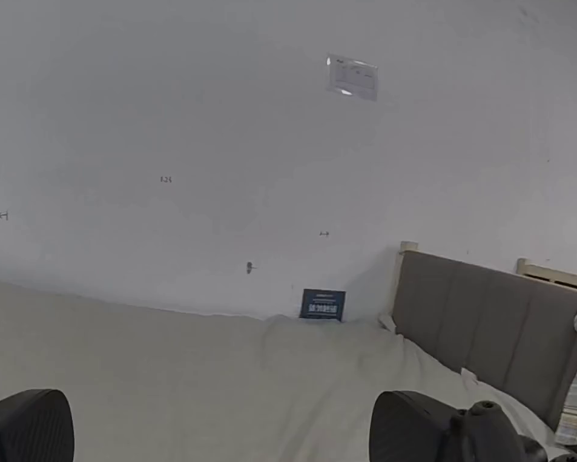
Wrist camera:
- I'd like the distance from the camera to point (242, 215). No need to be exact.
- 124 centimeters
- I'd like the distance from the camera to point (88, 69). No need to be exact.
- 106 centimeters
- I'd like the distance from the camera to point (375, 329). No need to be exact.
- 122 centimeters
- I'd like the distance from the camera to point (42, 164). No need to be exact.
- 104 centimeters
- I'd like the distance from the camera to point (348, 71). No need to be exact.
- 131 centimeters
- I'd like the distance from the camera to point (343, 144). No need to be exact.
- 132 centimeters
